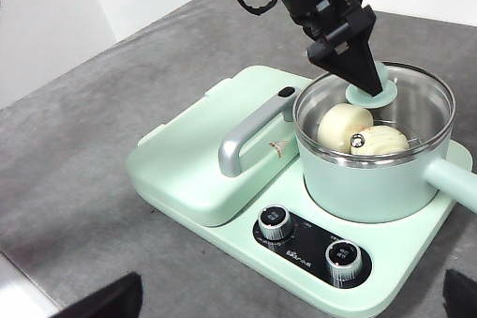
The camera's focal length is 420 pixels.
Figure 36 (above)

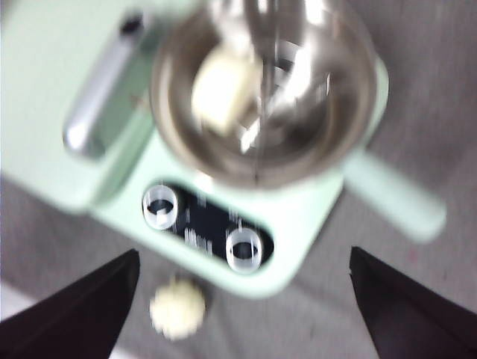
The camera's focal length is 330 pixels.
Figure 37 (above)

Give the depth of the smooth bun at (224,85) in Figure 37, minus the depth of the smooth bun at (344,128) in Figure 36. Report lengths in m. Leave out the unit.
-0.200

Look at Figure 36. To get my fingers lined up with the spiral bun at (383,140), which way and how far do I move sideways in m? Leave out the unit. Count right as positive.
0.088

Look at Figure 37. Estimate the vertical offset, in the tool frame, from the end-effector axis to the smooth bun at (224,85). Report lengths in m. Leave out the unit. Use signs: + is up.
0.047

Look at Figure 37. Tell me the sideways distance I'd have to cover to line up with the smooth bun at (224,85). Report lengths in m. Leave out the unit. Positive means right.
-0.015

